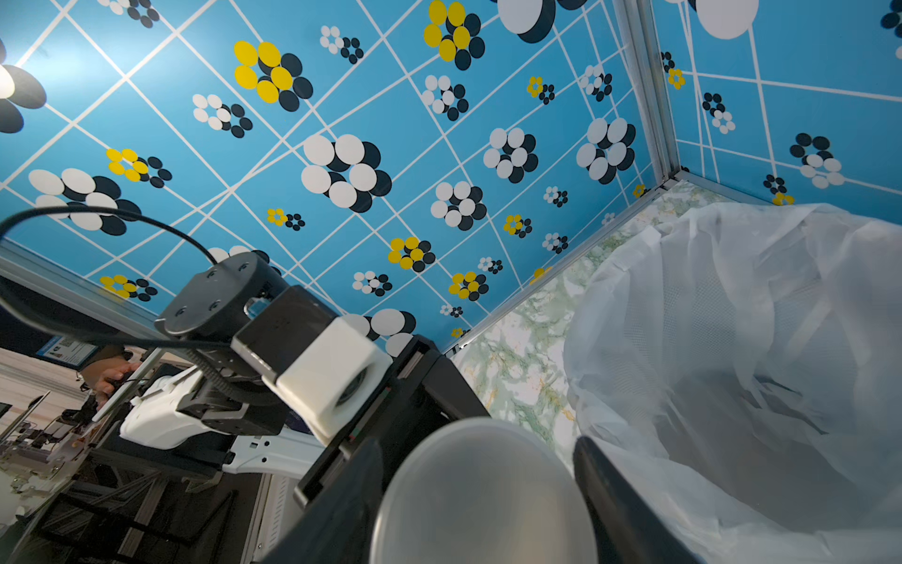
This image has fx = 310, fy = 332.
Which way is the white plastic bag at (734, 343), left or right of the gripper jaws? Right.
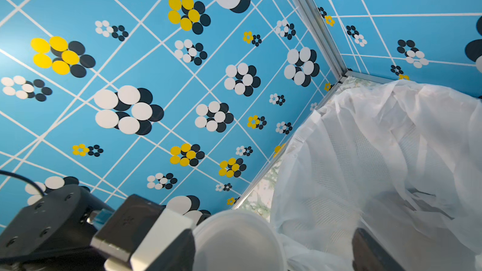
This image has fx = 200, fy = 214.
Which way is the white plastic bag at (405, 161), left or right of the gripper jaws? Right.
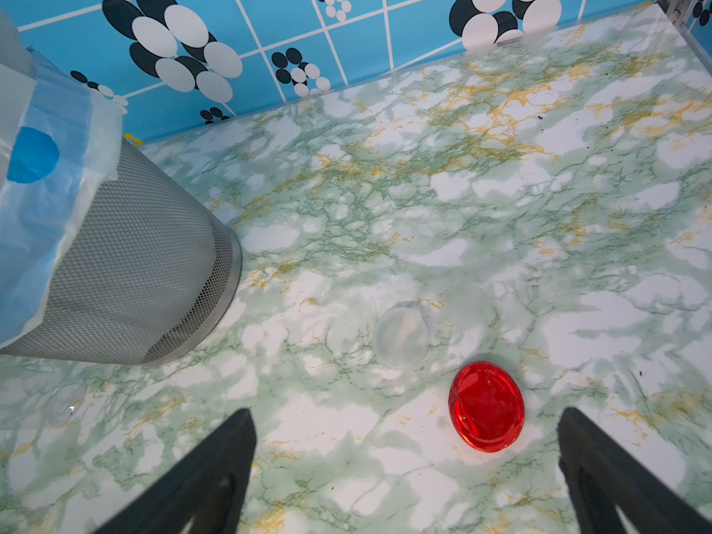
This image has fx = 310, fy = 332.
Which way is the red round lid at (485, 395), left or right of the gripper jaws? Right.
